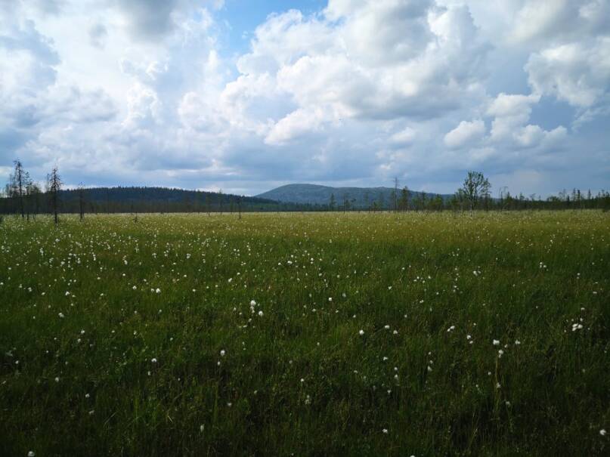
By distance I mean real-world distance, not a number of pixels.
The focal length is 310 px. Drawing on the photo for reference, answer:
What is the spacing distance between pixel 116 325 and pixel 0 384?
5.33ft

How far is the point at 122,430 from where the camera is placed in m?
3.12

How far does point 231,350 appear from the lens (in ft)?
15.0

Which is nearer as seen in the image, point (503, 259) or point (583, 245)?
point (503, 259)

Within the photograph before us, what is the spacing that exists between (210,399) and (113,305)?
12.1 feet

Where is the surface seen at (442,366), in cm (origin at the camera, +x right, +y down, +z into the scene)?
(188, 189, 423)

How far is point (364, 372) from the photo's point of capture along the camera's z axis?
405 cm

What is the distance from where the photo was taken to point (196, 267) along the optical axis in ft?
30.7

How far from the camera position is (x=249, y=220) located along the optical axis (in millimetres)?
37750

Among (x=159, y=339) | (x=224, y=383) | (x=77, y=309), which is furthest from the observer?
(x=77, y=309)

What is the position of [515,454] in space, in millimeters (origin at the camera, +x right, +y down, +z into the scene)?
(1970, 2118, 2898)

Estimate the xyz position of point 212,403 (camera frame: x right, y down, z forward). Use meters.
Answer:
(-1.07, 2.02, 3.57)

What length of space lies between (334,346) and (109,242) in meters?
13.1

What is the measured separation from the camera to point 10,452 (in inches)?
110

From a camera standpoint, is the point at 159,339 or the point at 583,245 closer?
the point at 159,339

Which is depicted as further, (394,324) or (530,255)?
(530,255)

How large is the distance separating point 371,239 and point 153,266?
9329mm

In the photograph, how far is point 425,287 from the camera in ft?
23.5

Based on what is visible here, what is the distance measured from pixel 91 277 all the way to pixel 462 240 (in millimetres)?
13820

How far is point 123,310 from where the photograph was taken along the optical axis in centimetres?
588

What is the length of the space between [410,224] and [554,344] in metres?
21.3

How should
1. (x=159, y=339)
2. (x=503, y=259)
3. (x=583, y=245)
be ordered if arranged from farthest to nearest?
(x=583, y=245) → (x=503, y=259) → (x=159, y=339)

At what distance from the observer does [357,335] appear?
4.97m
